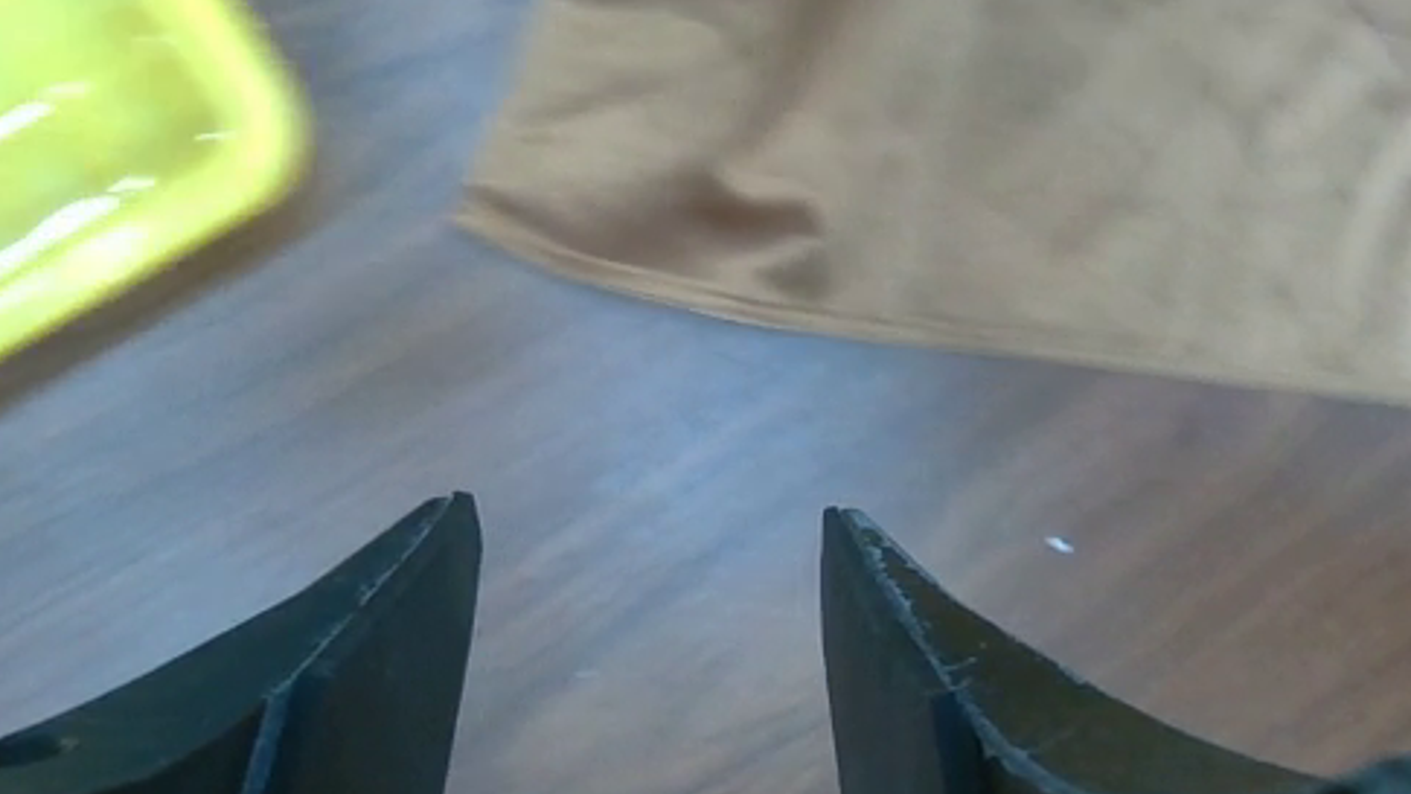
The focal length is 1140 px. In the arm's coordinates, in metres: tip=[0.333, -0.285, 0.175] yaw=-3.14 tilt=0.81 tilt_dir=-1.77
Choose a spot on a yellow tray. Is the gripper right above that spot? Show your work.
Yellow tray: at (27, 97)
Spot straight below the gripper: (545, 398)
Gap right in the picture ≈ -0.123 m
Gap up in the picture ≈ 0.074 m
Picture right, in the arm's axes = (cos(yaw), sin(yaw)) = (cos(-3.14), sin(-3.14)) = (-1.000, -0.002)
Picture up, in the arm's axes = (-sin(yaw), cos(yaw)) = (0.002, -1.000)
Move = gap right × picture right + gap up × picture up = -0.123 × (-1.000, -0.002) + 0.074 × (0.002, -1.000) = (0.123, -0.074) m
Goal = tip + move = (0.333, -0.285) + (0.123, -0.074) = (0.456, -0.359) m
Length of the move = √(0.123² + (-0.074)²) = 0.144 m
Lined up (within 0.02 m)? 0.144 ≥ 0.02, so no
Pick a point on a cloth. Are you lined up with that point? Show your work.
Cloth: at (874, 77)
Spot straight below the gripper: (545, 398)
Gap right in the picture ≈ 0.091 m
Gap up in the picture ≈ 0.089 m
Picture right, in the arm's axes = (cos(yaw), sin(yaw)) = (cos(-3.14), sin(-3.14)) = (-1.000, -0.002)
Picture up, in the arm's axes = (-sin(yaw), cos(yaw)) = (0.002, -1.000)
Move = gap right × picture right + gap up × picture up = 0.091 × (-1.000, -0.002) + 0.089 × (0.002, -1.000) = (-0.091, -0.089) m
Goal = tip + move = (0.333, -0.285) + (-0.091, -0.089) = (0.242, -0.374) m
Length of the move = √((-0.091)² + (-0.089)²) = 0.127 m
Lined up (within 0.02 m)? 0.127 ≥ 0.02, so no
